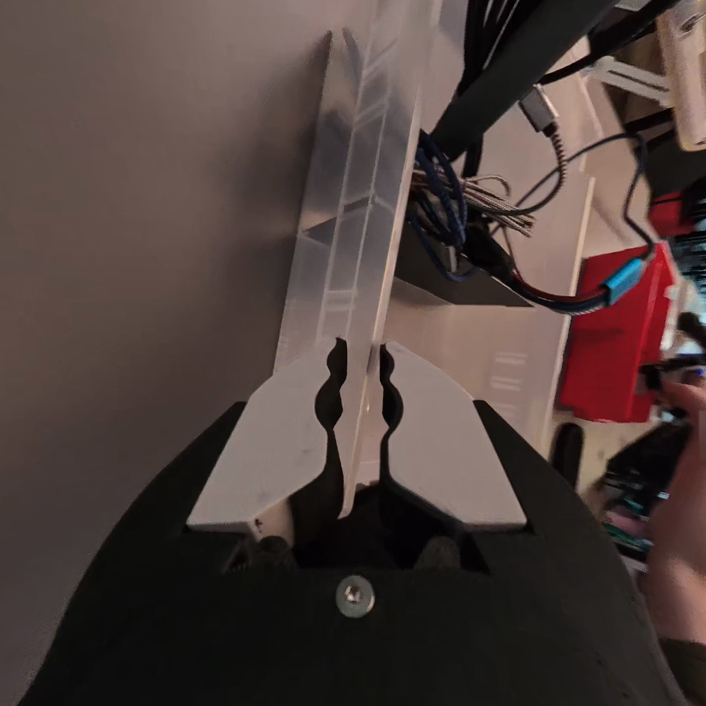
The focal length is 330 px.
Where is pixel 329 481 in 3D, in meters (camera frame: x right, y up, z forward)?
(-0.005, -0.028, 0.072)

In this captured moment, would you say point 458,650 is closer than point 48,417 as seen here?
Yes

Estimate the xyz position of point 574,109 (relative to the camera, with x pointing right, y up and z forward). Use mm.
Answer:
(305, 332, 454)

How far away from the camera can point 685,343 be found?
102.0cm

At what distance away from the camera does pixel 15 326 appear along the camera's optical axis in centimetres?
14.0

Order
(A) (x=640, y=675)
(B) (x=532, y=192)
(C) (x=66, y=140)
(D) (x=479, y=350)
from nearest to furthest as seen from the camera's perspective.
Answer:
(A) (x=640, y=675), (C) (x=66, y=140), (D) (x=479, y=350), (B) (x=532, y=192)

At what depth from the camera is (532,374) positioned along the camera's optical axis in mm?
289

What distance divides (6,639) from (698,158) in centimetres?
157.0

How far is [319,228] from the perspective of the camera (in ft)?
0.63

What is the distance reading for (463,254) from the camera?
208 mm

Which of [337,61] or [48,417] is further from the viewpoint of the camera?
[337,61]

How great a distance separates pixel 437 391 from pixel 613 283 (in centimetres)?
16.2

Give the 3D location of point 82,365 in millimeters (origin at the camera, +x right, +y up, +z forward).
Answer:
(-121, -6, 153)

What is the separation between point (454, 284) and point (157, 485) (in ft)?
0.78

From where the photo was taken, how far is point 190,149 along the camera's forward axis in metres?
0.17

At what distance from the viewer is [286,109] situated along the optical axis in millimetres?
205

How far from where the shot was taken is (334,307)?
0.16m

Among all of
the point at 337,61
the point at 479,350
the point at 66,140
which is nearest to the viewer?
the point at 66,140

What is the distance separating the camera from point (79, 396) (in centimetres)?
15.4

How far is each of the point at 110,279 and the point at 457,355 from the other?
0.28m

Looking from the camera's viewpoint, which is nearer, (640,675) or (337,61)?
(640,675)

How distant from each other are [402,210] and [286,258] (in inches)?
3.81

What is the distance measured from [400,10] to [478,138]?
0.215 feet
